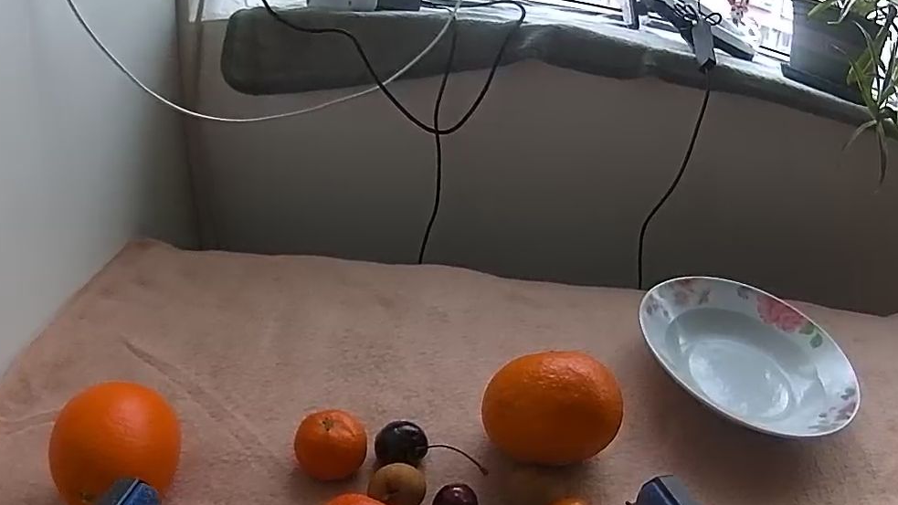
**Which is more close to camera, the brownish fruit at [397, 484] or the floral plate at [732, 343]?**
The brownish fruit, I think.

